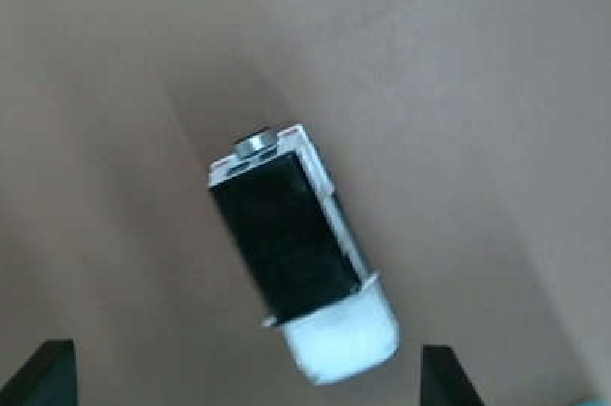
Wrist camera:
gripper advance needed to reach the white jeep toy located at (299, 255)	8.9 cm
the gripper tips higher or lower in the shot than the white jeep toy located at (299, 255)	lower
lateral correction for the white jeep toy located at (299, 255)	right
